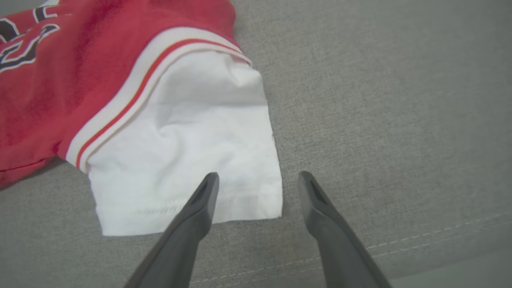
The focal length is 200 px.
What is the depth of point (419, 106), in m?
0.11
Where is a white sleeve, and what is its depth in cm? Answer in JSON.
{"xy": [192, 151], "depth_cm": 12.3}
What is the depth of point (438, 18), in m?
0.12
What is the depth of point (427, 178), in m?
0.11
